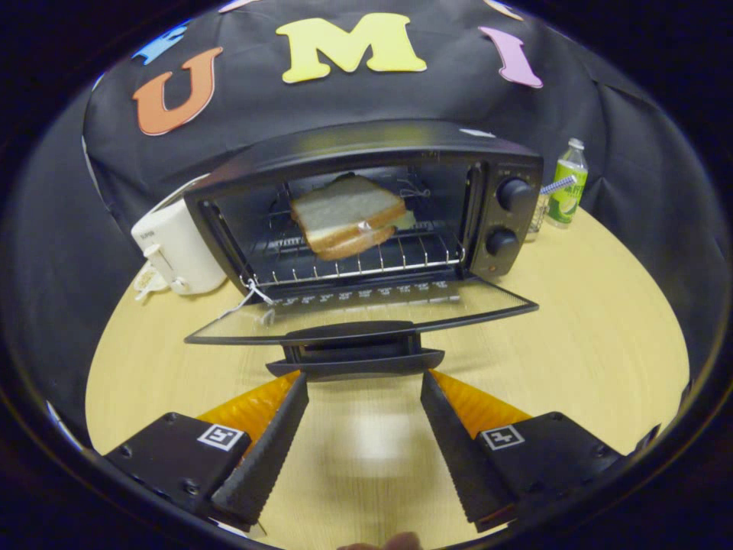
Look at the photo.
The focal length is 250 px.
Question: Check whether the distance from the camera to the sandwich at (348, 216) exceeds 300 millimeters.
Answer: no

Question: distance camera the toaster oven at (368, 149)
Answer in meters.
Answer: 0.170

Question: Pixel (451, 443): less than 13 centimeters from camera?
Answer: yes

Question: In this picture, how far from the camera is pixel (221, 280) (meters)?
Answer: 0.344

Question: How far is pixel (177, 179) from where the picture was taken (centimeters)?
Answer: 48.4

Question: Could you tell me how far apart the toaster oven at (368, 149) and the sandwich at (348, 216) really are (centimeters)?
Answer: 7.9

